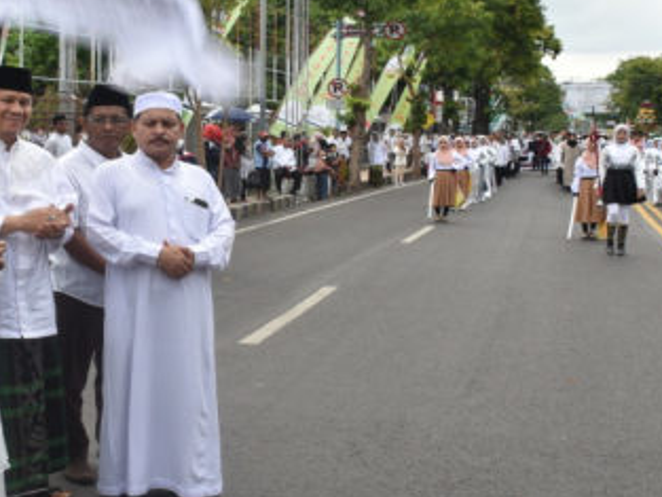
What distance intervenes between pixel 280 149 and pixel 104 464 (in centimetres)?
2386

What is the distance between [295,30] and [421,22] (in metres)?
17.0

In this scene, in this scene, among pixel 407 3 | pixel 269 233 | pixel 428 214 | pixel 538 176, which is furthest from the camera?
pixel 538 176

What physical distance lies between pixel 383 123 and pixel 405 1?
1186 inches

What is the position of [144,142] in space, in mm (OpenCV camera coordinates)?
(-782, -446, 4871)

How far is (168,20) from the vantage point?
2917 millimetres

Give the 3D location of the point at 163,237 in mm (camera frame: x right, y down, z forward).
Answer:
(-708, -45, 4919)

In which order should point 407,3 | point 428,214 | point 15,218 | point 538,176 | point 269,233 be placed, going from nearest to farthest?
point 15,218, point 269,233, point 428,214, point 407,3, point 538,176

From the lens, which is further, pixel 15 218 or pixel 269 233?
pixel 269 233

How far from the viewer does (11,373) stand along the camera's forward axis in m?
4.68

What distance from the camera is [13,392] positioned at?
4.68 meters

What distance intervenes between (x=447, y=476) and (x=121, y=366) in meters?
1.57

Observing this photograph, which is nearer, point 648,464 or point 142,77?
point 142,77

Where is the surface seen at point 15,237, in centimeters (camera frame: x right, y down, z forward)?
(-130, -4, 472)

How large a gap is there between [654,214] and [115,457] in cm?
2238

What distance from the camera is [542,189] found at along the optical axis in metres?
38.8

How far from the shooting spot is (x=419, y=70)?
159 feet

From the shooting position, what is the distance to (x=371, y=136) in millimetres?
48083

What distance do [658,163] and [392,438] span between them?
23982 millimetres

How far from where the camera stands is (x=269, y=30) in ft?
169

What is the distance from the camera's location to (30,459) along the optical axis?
471cm

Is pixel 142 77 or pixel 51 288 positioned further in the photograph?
pixel 51 288

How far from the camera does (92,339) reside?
5.35m
